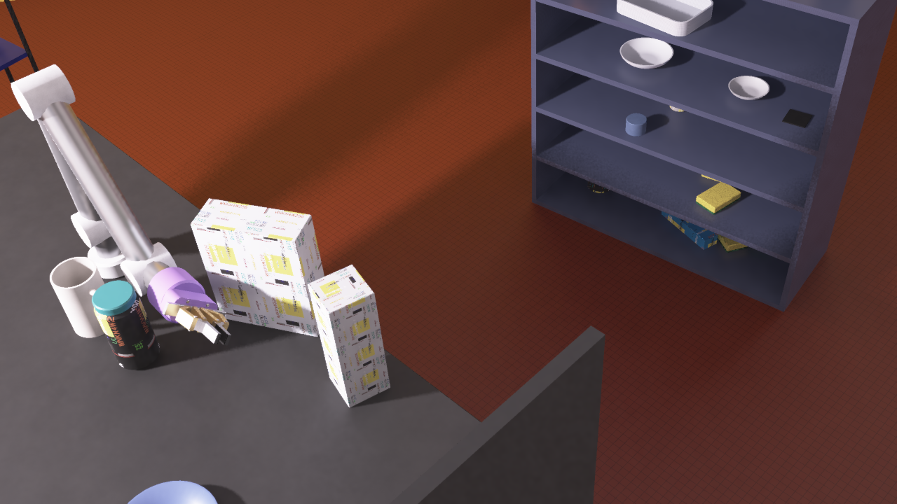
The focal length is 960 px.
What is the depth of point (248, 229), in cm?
139.1
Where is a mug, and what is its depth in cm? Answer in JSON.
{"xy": [79, 294], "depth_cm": 147.4}
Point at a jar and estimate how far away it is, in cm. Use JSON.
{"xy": [125, 325], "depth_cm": 141.2}
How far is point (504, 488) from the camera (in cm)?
104.3
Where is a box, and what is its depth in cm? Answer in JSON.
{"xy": [350, 334], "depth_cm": 131.1}
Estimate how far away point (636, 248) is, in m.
2.838
